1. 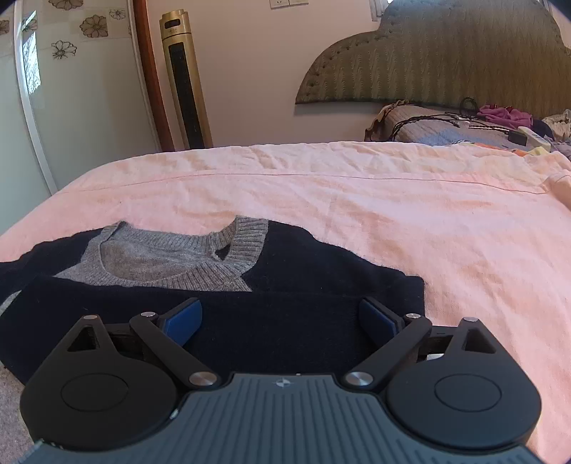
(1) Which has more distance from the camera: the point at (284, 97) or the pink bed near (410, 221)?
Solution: the point at (284, 97)
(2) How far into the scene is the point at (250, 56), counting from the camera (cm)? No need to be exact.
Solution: approx. 98 cm
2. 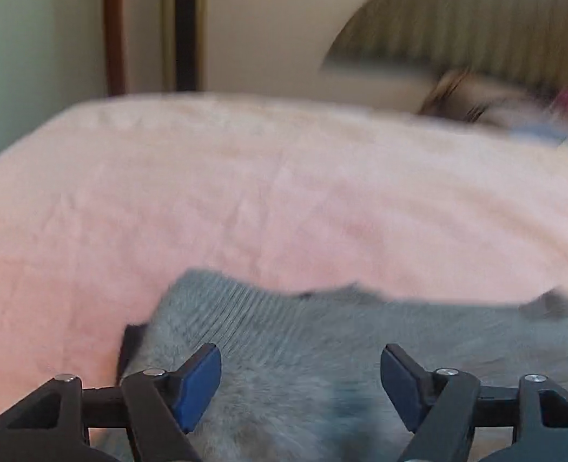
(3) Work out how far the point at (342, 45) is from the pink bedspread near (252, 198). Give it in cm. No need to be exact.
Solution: approx. 105 cm
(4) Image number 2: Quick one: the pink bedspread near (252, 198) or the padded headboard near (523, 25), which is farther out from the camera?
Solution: the padded headboard
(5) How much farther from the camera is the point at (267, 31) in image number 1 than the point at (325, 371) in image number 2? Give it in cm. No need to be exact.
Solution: 70 cm
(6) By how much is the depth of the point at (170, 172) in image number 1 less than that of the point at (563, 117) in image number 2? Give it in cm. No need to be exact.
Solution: 51 cm
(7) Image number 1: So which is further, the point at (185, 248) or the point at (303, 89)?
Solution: the point at (303, 89)
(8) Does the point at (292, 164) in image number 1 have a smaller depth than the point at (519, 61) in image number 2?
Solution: yes
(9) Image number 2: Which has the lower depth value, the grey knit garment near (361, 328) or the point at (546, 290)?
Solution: the grey knit garment near (361, 328)
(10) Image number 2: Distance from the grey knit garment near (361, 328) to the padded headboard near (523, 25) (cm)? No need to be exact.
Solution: approx. 139 cm
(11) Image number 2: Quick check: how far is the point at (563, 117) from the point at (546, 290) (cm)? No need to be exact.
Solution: approx. 95 cm
